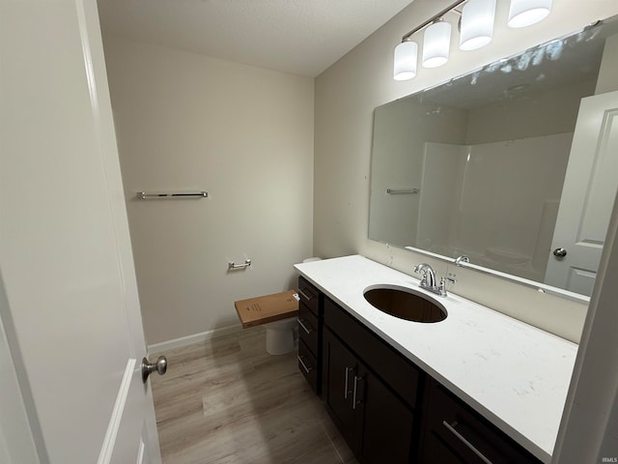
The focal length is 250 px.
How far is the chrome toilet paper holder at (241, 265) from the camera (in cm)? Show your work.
Edges: (227, 268), (251, 263)
Physical size ~ 23.0 cm
Size in pixels = sqrt((251 - 227)**2 + (268 - 263)**2) = 25 px
Distance from the camera = focal length * physical size / size in pixels = 250 * 23.0 / 25 = 230.0 cm
